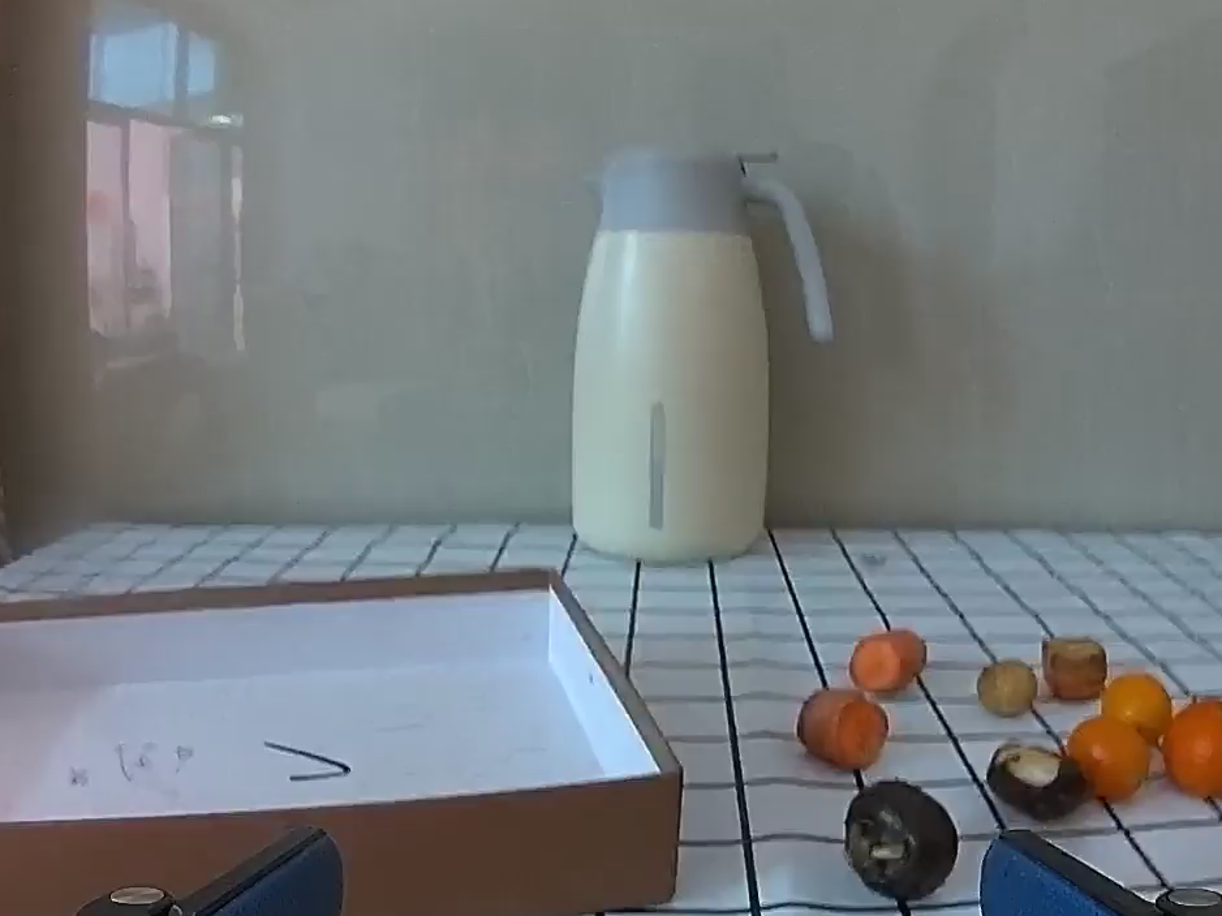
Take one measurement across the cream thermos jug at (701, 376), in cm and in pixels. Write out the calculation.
Actual size ≈ 26.4 cm
Edges: (693, 562), (711, 155)
Apparent size = √((711 − 693)² + (562 − 155)²) = 407 px
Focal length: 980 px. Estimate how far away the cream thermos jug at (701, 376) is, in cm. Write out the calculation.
Depth = focal length × actual size ÷ apparent size = 980 × 26.4 ÷ 407 = 63.6 cm
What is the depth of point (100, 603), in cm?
40.5
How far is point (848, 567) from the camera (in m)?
0.63
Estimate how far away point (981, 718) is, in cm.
42.0
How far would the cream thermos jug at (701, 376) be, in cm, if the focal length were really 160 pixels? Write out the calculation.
Depth = focal length × actual size ÷ apparent size = 160 × 26.4 ÷ 407 = 10.4 cm
